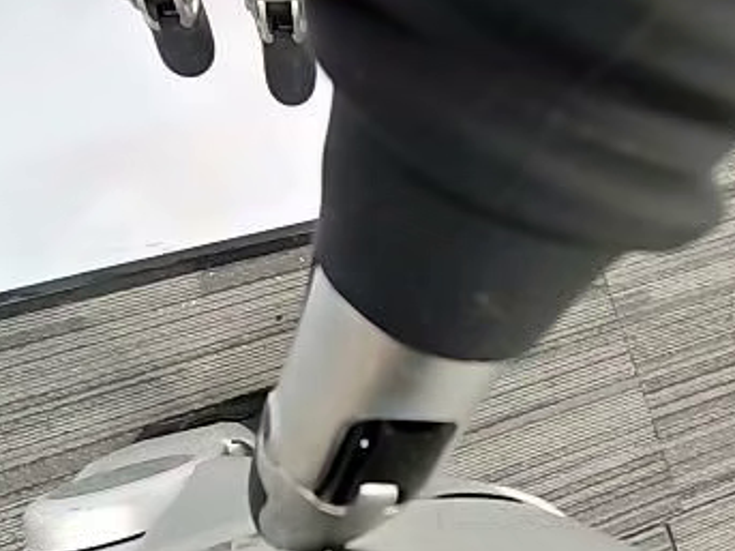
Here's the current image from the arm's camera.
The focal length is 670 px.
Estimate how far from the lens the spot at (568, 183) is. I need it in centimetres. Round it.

6

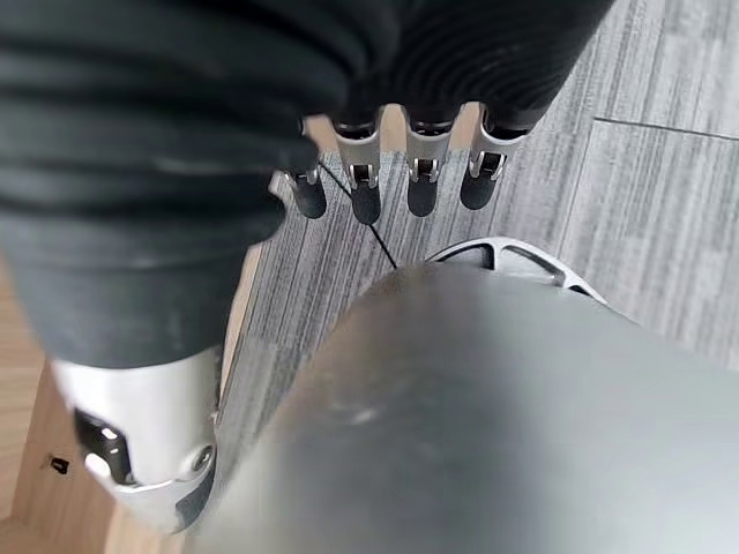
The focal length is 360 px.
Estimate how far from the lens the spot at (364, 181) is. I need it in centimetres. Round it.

17

